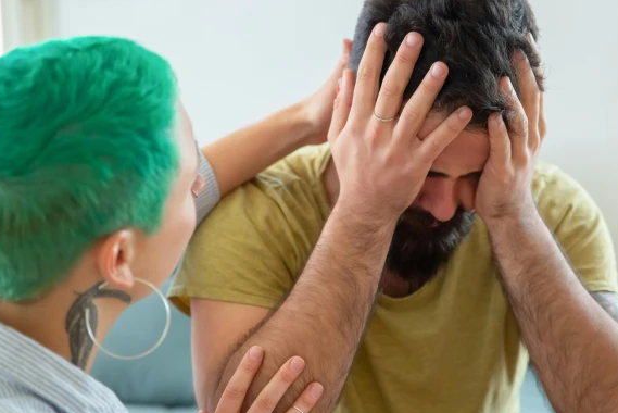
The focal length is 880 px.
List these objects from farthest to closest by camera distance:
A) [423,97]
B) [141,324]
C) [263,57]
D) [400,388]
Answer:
[263,57] > [141,324] > [400,388] > [423,97]

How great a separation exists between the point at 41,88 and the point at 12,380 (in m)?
0.28

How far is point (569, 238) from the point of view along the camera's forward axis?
4.77ft

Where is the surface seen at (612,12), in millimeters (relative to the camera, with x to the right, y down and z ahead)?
(777, -497, 2265)

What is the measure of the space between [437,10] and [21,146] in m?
0.64

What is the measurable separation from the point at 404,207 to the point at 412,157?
0.08 meters

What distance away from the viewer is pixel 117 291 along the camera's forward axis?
95 cm

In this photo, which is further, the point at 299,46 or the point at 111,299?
the point at 299,46

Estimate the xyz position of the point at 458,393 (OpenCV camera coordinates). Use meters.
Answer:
(0.24, 0.30, 1.42)

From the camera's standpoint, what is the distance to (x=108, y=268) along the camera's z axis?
2.98 feet

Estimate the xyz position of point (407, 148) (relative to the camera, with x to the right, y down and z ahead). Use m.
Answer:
(0.14, -0.08, 1.21)

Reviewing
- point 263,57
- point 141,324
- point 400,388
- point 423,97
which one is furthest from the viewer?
point 263,57

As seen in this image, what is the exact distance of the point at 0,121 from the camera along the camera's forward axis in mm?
820

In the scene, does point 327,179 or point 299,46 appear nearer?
point 327,179

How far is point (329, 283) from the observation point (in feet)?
4.07

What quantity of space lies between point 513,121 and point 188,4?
5.06 ft

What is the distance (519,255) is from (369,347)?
11.1 inches

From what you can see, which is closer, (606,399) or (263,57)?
(606,399)

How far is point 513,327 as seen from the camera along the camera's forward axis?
145 cm

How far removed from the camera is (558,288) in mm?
1295

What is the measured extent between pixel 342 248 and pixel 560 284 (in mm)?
331

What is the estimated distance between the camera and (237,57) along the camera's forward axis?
253cm

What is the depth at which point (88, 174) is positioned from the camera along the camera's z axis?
85 centimetres
